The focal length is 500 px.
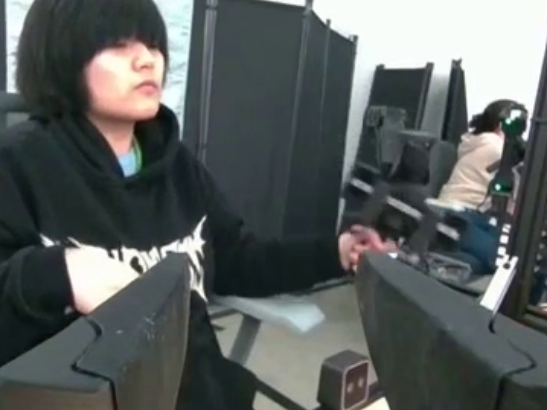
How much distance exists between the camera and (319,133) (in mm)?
2403

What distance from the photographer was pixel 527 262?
2.519 feet

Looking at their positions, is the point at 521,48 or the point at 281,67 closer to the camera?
the point at 281,67

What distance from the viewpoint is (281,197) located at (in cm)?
224.5

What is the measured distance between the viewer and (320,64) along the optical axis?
93.22 inches

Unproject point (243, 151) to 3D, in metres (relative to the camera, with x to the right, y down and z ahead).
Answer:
(-0.129, -0.222, 2.060)

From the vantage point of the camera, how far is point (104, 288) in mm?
452

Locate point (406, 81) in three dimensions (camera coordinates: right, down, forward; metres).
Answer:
(0.697, -0.656, 2.675)

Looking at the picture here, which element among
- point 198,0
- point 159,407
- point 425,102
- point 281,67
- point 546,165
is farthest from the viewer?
point 425,102

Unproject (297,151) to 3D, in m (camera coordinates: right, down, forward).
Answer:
(0.108, -0.246, 2.301)

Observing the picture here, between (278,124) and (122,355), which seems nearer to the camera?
(122,355)

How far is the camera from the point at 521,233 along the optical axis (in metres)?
0.77

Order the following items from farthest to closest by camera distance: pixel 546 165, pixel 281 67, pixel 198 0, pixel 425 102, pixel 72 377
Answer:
pixel 425 102 > pixel 281 67 > pixel 198 0 > pixel 546 165 > pixel 72 377

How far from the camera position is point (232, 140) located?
6.610 ft

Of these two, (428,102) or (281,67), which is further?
(428,102)

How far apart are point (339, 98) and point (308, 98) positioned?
23.7cm

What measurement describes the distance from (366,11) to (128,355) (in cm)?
312.2

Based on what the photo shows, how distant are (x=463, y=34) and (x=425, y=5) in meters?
0.26

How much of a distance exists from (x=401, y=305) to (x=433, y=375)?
1.3 cm

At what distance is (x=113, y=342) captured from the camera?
6.6cm

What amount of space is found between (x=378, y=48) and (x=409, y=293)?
10.002 ft

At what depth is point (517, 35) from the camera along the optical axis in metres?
2.67

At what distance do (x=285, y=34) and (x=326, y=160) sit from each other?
2.091 ft
